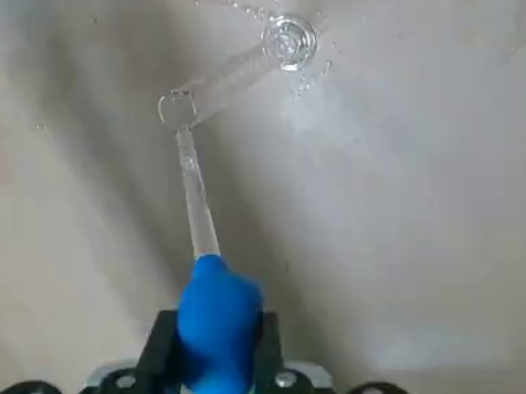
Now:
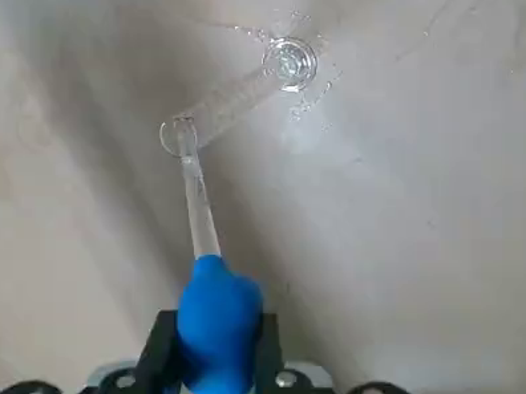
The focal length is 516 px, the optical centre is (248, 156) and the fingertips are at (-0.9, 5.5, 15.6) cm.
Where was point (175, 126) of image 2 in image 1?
[174, 101]
